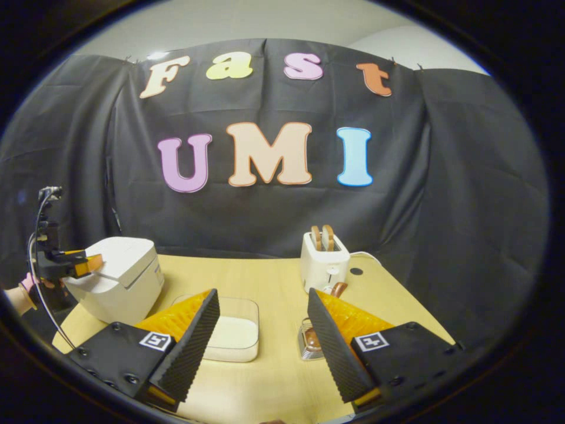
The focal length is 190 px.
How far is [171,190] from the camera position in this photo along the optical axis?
782mm

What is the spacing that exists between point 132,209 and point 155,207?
15.0 cm

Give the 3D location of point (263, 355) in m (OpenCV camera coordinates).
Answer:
(-0.032, 0.366, 0.303)

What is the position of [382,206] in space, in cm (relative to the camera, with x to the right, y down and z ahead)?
(48.8, -3.4, 82.1)

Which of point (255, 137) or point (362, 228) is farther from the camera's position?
point (362, 228)

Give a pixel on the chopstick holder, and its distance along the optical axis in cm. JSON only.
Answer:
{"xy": [309, 344], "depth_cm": 28.0}

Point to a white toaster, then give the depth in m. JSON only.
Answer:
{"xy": [325, 262], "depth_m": 0.504}

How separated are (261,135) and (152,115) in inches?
23.48

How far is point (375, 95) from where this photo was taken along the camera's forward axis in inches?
28.67

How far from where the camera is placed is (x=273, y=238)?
0.881 meters

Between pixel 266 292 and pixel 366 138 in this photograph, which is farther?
pixel 366 138

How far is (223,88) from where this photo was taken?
67.2 cm

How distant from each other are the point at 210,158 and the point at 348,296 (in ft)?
2.690

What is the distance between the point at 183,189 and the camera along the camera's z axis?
78.9 centimetres

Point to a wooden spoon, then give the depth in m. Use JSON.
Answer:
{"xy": [337, 288], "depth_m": 0.359}

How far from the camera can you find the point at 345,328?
84 mm

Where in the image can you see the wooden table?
(256, 388)

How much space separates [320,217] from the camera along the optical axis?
0.855 metres

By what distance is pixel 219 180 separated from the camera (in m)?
0.790

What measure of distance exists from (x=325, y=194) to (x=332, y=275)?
0.444 meters

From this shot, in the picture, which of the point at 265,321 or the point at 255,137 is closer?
the point at 265,321
